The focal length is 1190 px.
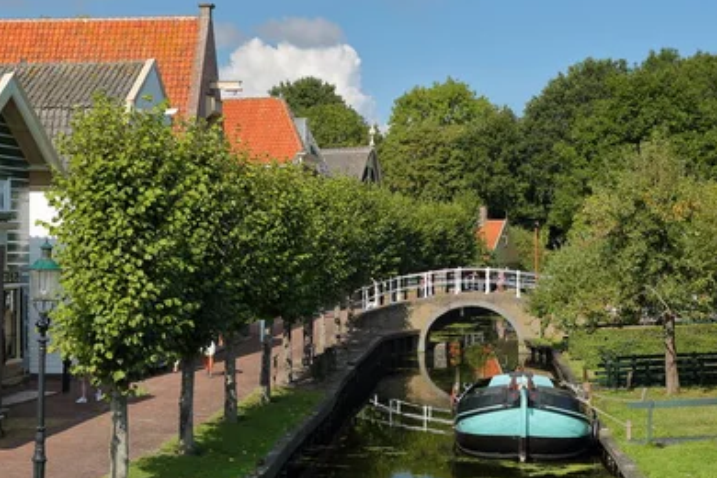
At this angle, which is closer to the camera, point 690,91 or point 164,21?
point 164,21

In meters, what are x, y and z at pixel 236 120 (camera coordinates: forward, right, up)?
(62.22, -6.37, 6.18)

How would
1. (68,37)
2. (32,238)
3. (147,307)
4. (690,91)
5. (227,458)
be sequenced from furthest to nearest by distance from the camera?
(690,91)
(68,37)
(32,238)
(227,458)
(147,307)

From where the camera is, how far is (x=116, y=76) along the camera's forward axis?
3844 cm

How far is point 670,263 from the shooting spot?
32635mm

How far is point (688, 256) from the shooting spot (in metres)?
32.6

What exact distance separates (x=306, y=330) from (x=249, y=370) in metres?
2.30

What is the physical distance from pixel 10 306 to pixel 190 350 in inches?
480

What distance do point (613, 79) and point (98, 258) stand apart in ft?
208

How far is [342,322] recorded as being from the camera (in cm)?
5275

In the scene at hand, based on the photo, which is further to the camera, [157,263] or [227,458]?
[227,458]

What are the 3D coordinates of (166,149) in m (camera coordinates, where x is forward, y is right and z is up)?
(19.70, -3.18, 1.48)

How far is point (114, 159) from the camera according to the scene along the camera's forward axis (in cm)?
1905

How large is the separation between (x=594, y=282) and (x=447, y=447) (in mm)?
6237

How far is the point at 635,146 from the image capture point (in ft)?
242

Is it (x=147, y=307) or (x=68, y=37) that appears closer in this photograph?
(x=147, y=307)

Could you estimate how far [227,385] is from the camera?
2655 cm

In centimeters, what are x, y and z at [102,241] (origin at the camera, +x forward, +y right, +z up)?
(1862, -403, -4)

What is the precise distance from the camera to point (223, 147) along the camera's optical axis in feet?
74.9

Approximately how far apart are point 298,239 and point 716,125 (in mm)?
53714

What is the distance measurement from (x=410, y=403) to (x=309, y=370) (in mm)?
4022

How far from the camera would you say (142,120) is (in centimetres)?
1978

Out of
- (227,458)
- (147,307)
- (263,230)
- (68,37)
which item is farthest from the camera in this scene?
(68,37)
